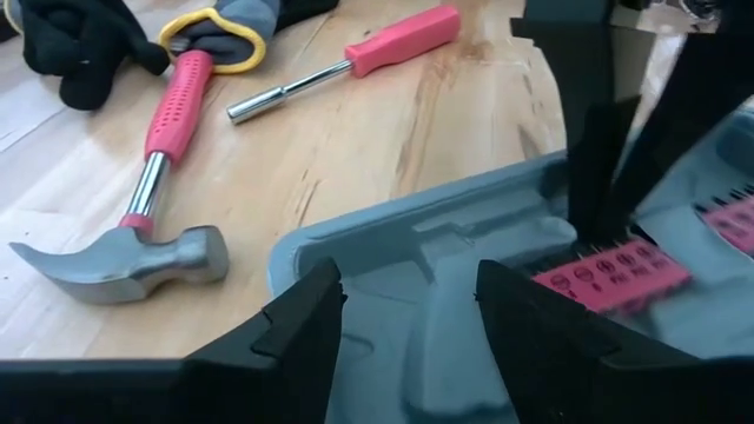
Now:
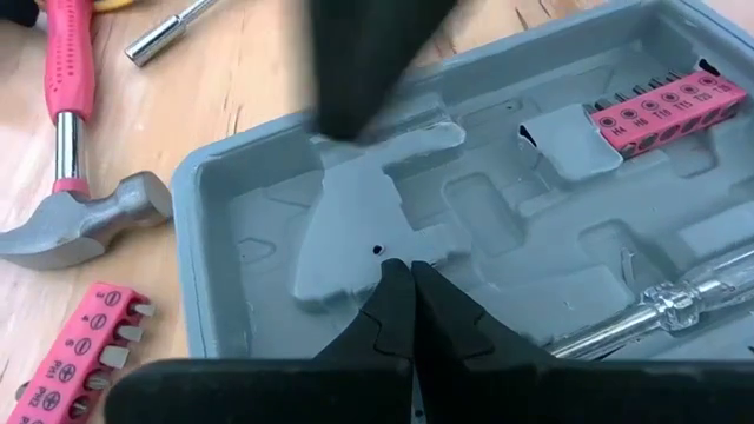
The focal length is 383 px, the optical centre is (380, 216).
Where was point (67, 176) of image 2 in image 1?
[138, 212]
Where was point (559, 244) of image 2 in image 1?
hidden
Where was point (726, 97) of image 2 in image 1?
out of view
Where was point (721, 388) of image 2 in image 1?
on the gripper
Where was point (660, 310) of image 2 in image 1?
out of view
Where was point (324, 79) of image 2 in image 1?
moved
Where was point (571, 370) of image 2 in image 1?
on the gripper
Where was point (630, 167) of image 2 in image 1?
out of view
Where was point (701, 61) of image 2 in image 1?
out of view
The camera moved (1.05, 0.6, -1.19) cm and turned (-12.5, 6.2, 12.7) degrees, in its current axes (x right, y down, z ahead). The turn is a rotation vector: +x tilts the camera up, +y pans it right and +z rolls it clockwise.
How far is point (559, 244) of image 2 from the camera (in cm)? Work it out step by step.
Same point in image 1: hidden, so can't triangulate
Estimated depth: about 12.0 cm
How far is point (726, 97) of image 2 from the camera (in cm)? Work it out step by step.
Same point in image 1: out of view, so can't triangulate
Estimated depth: about 12.4 cm
